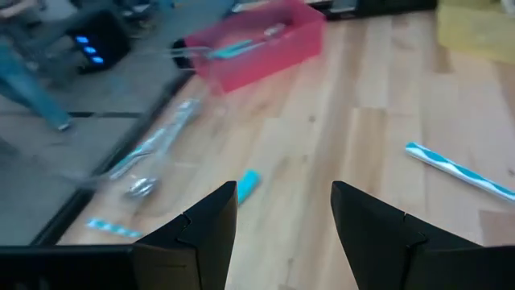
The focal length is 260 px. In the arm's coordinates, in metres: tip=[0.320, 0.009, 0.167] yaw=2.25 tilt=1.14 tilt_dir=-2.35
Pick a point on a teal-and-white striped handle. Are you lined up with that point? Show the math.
Teal-and-white striped handle: pixel (415, 149)
Going straight down, the gripper lands: below the picture
Error right in the picture ≈ 0.135 m
Error up in the picture ≈ 0.147 m
Picture right, in the arm's axes = (cos(yaw), sin(yaw)) = (cos(2.25), sin(2.25)) = (-0.628, 0.778)
Picture up, in the arm's axes = (-sin(yaw), cos(yaw)) = (-0.778, -0.628)
Move = error right × picture right + error up × picture up = 0.135 × (-0.628, 0.778) + 0.147 × (-0.778, -0.628) = (-0.199, 0.013) m
New position = tip + move = (0.320, 0.009) + (-0.199, 0.013) = (0.121, 0.022) m
Distance to move = √((-0.199)² + 0.013²) = 0.199 m
Lined up (within 0.02 m)? 0.199 ≥ 0.02, so no
